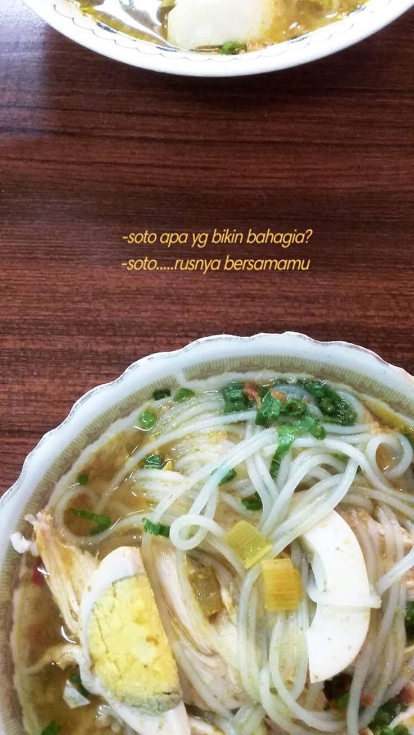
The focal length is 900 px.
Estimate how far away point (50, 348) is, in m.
0.279
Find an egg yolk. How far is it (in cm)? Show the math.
Position in the image: (133, 646)
Opposite edges: (114, 582), (152, 712)
Span in pixels = sqrt((152 - 114)^2 + (712 - 582)^2) = 135 px
Physical span ≈ 3.5 cm
Distance from the camera = focal length * physical span / span in pixels = 900 * 3.5 / 135 = 23.3 cm
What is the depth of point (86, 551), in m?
0.253
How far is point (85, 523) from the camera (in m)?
0.255
